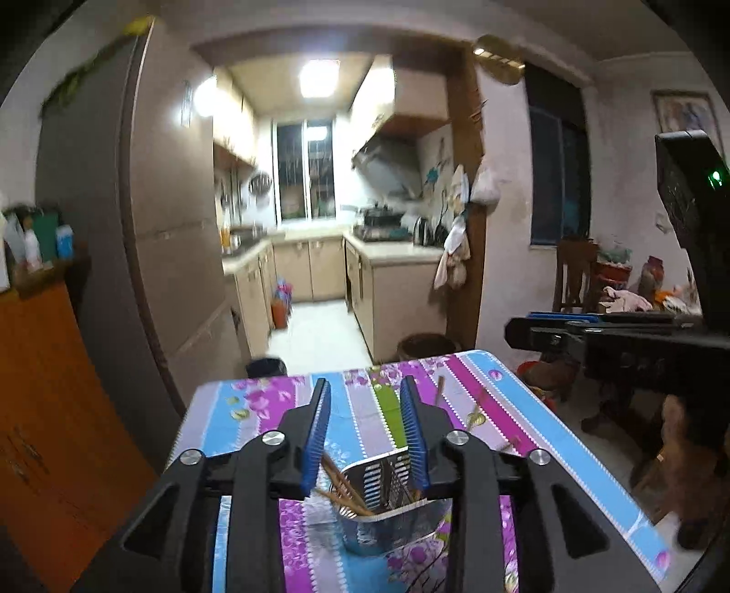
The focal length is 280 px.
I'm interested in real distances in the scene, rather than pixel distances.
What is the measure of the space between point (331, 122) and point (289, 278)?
2.068 m

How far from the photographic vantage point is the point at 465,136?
1282mm

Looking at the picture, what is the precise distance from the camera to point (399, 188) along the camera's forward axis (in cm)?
228.0

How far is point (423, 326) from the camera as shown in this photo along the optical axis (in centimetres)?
188.0

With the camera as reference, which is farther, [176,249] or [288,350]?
[288,350]

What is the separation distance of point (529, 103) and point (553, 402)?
6.381 ft

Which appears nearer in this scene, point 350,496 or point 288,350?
point 350,496

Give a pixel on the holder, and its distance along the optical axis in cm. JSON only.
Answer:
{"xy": [388, 516], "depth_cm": 21.4}

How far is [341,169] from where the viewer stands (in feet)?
10.382

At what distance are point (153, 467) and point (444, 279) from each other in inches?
68.84

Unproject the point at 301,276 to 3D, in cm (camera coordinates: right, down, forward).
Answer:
(-70.7, -38.9, 309.7)

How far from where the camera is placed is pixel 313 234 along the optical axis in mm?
2999

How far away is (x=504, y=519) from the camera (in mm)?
290

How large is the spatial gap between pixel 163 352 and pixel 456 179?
1.575m

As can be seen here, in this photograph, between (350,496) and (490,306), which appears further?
(490,306)

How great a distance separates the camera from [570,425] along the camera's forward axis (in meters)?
1.218

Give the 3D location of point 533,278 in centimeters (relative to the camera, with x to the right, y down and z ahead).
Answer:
(109.0, -20.5, 156.8)

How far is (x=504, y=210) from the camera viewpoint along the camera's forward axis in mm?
1359
